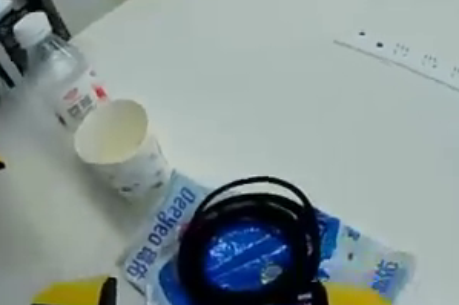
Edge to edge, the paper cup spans 5.5cm.
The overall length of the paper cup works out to 9.0cm.
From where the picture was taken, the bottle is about 25.4cm away.
